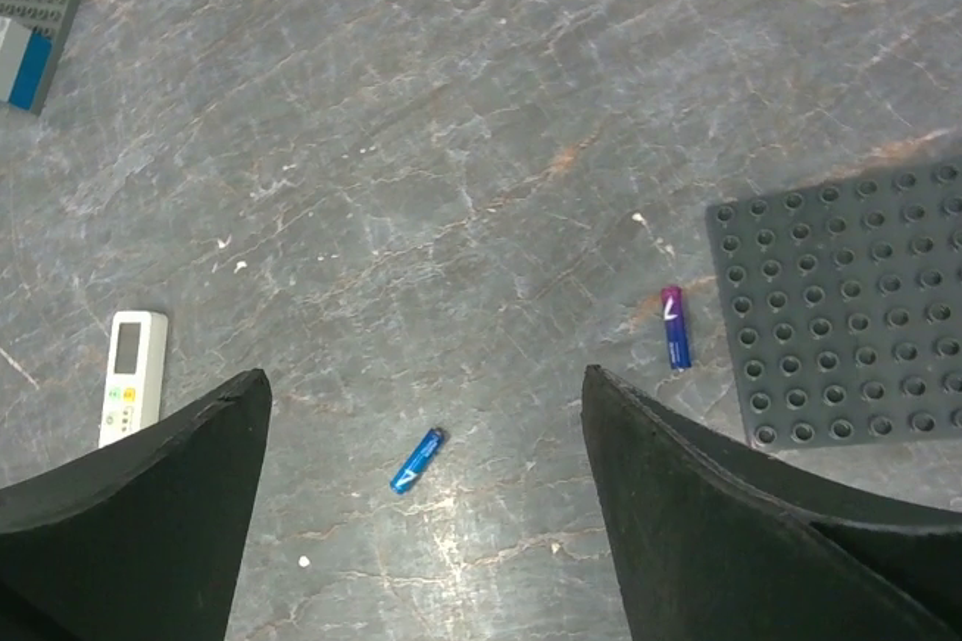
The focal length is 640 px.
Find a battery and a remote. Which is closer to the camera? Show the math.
Battery: at (417, 462), depth ≈ 37.0 cm
Remote: at (140, 328), depth ≈ 45.0 cm
Compare the depths: 37.0 < 45.0
Closer to the camera: battery
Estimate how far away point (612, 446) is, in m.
0.12
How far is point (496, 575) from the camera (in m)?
0.35
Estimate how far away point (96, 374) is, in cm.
48.4
